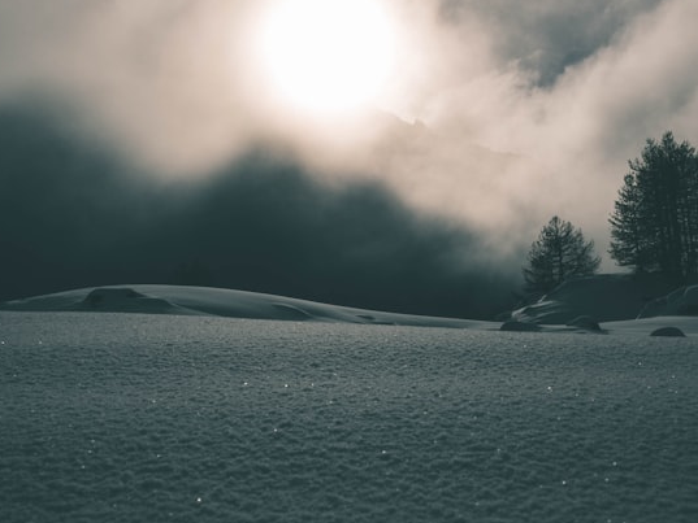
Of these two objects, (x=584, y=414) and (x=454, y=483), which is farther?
(x=584, y=414)

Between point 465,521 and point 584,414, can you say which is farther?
point 584,414

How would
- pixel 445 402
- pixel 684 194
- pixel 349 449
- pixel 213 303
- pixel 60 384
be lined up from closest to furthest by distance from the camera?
pixel 349 449 < pixel 445 402 < pixel 60 384 < pixel 213 303 < pixel 684 194

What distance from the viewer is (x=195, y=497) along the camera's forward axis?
2.71 m

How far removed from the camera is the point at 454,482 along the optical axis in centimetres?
279

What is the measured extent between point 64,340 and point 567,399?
5205mm

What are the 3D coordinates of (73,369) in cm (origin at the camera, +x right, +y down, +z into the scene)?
(-223, 88, 523)

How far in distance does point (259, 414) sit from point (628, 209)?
40.3 m

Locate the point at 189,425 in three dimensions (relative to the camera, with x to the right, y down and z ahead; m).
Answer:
(-0.89, 0.93, 3.60)

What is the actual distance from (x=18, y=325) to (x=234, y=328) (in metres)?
3.10

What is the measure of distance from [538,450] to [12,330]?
23.0 ft

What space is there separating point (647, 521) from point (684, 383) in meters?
2.43

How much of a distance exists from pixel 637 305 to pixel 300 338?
30.6m

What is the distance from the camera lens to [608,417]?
3.56 meters

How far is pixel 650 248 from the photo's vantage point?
3896cm

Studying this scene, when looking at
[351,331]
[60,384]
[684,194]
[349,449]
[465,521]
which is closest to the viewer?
[465,521]

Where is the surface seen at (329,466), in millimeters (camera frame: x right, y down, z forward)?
(-85, 973, 2984)

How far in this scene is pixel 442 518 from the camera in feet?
8.10

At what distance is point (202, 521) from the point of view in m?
2.50

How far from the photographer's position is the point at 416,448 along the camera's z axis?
10.4 feet

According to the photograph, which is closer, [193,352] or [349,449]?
[349,449]

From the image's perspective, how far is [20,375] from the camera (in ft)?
16.4

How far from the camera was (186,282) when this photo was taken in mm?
52594
